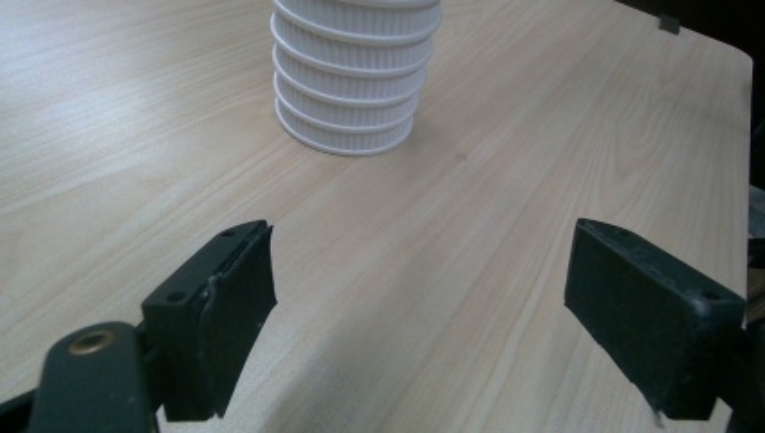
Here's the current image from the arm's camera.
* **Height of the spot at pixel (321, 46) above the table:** 56 mm
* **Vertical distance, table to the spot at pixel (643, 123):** 0 mm
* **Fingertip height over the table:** 48 mm
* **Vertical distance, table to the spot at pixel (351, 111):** 27 mm
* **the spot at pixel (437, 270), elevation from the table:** 0 mm
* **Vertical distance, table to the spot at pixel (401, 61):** 52 mm
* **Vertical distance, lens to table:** 137 mm
